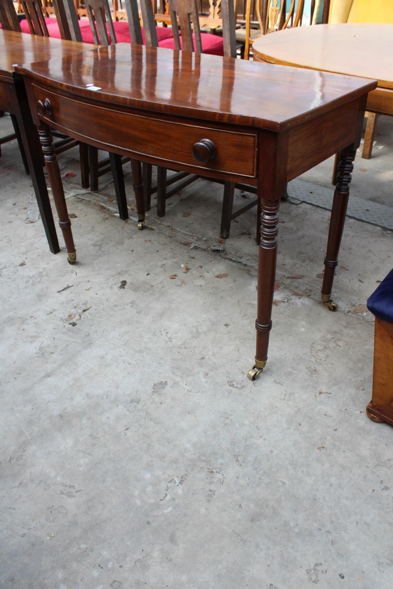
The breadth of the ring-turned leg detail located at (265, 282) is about 0.05 m.
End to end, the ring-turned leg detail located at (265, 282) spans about 0.54 m.
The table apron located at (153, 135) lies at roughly 1.97 m from the camera.
